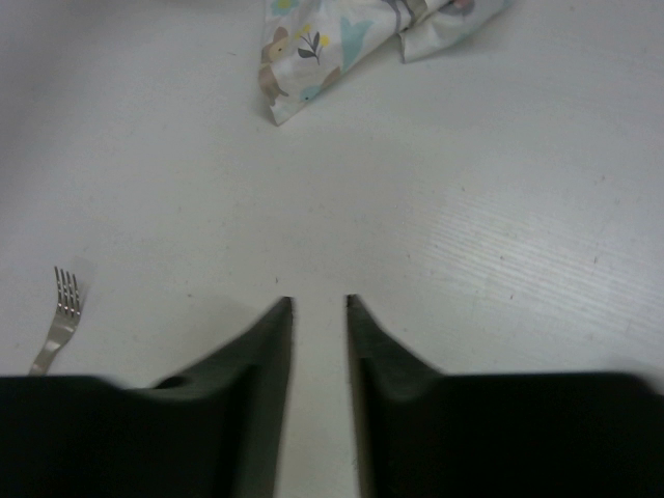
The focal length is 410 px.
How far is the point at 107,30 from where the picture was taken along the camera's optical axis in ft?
1.29

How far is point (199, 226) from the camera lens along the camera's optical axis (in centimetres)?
33.1

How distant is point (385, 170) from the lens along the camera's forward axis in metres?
0.31

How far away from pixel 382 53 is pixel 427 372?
1.017 ft

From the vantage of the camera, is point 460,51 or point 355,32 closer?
point 355,32

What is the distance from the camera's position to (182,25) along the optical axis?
375 millimetres

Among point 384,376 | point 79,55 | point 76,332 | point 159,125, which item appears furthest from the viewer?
point 79,55

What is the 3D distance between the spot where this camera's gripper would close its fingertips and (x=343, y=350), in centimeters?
15.1

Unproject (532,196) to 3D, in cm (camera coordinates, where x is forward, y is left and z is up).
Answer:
(28.6, -13.9, 3.9)

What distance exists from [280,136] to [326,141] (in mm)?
39

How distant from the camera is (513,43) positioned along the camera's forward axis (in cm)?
31.0

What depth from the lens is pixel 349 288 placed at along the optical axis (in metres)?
0.30

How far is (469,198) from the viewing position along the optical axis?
294 millimetres

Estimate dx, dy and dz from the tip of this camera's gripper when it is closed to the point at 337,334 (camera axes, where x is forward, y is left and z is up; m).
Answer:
(0.145, -0.008, -0.040)

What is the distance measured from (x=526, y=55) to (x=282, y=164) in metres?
0.20

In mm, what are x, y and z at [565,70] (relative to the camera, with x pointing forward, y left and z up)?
(299, -171, 134)

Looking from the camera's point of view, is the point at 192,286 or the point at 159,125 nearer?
the point at 192,286

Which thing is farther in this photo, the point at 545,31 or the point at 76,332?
the point at 76,332

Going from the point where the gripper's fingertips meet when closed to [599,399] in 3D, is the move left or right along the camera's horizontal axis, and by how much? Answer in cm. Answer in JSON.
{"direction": "right", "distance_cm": 2.6}

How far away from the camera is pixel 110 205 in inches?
13.84

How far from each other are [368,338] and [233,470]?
45mm

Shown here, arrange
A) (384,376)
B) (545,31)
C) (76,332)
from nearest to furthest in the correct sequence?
(384,376)
(545,31)
(76,332)

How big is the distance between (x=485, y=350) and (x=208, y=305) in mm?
205

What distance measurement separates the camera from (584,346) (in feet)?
0.86

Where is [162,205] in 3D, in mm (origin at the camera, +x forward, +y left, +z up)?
(341, 143, 38)

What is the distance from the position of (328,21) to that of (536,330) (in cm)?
26.1

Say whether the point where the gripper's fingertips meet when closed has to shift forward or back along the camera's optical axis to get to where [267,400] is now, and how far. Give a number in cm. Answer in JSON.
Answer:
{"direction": "back", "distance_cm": 5.5}
